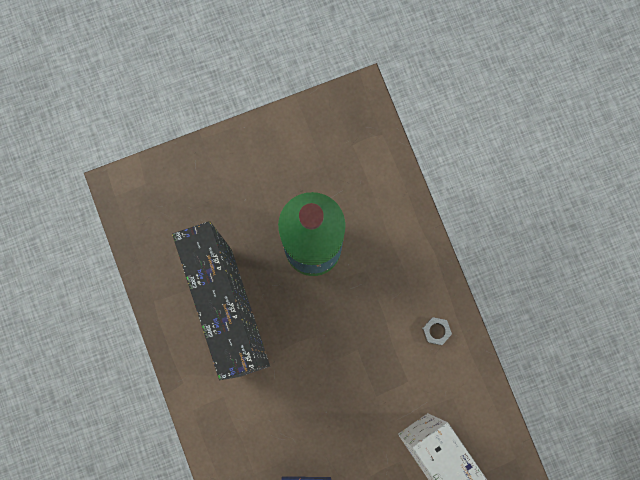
Question: Determine the physical width of the nut. Give it in meters. No need to be exact. Number only.
Answer: 0.04

Question: I need to know which of the nut and the box near (220, 301) is farther from the camera.
Answer: nut

Question: what is distance of the bottle to the camera
Give it in meters. No need to be exact. Number only.
Answer: 1.11

